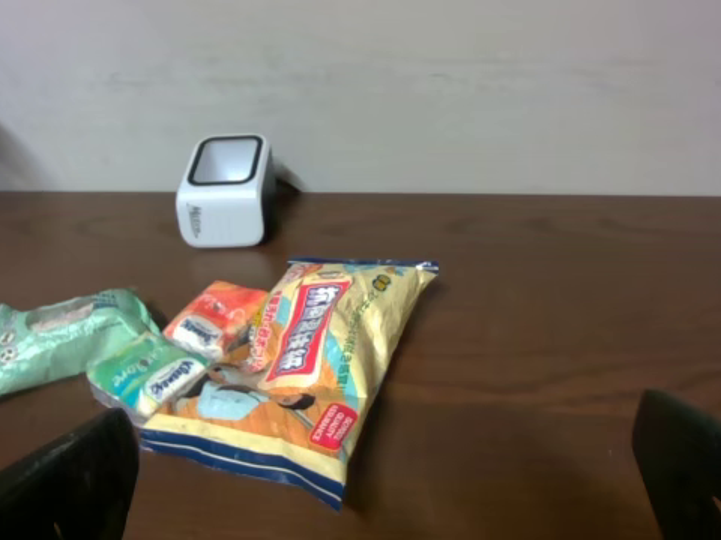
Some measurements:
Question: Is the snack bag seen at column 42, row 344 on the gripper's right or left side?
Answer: left

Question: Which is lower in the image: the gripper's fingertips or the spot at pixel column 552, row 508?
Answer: the spot at pixel column 552, row 508

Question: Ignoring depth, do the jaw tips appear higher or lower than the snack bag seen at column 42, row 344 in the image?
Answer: lower

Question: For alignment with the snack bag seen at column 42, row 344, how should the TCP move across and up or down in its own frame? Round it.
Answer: left 23cm, down 11cm

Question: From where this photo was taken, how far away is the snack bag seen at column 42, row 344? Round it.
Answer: about 33cm

